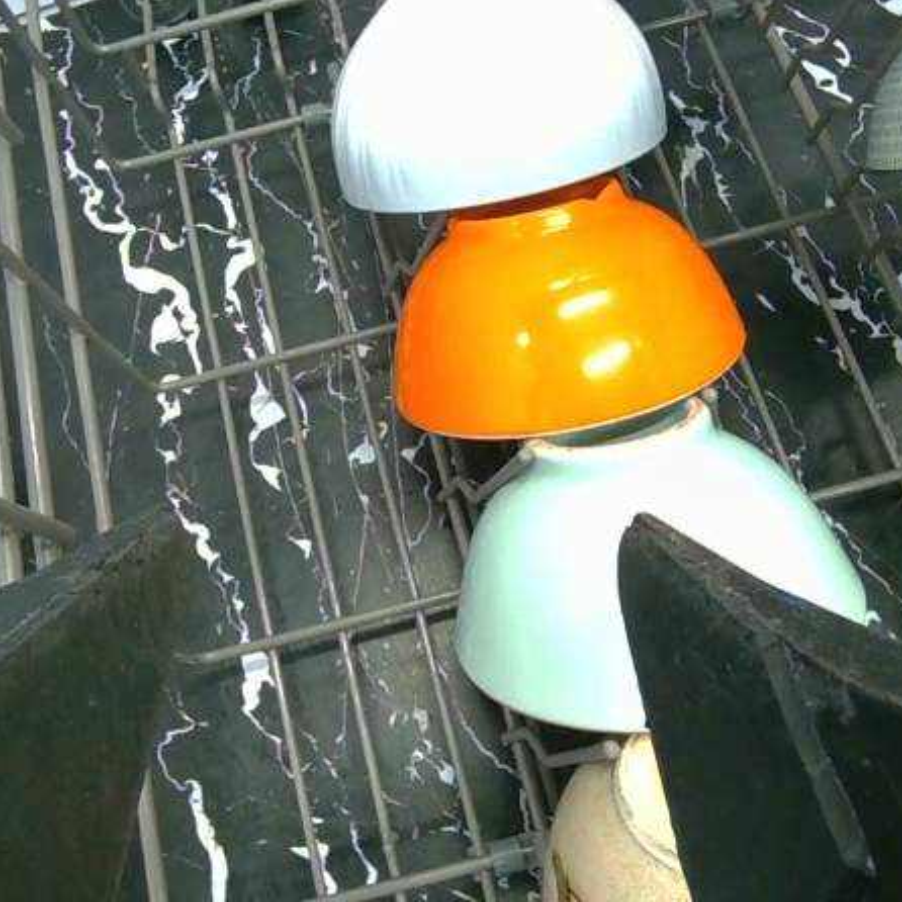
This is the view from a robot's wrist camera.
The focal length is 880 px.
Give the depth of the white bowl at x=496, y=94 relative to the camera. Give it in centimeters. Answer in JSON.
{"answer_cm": 26.1}
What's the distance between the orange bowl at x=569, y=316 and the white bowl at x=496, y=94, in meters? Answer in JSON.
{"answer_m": 0.072}
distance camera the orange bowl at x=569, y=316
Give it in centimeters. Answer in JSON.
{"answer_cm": 24.9}
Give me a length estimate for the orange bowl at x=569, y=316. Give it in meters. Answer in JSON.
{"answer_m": 0.103}
